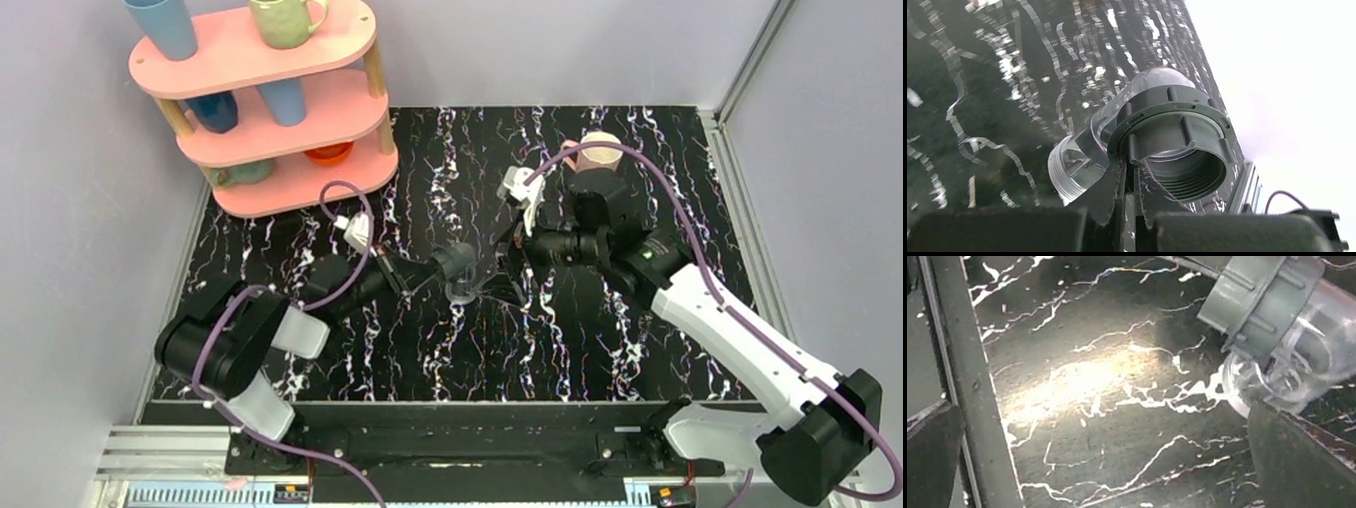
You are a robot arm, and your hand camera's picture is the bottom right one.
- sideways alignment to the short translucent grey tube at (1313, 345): 0.101 metres to the right
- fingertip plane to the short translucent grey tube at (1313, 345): 0.072 metres
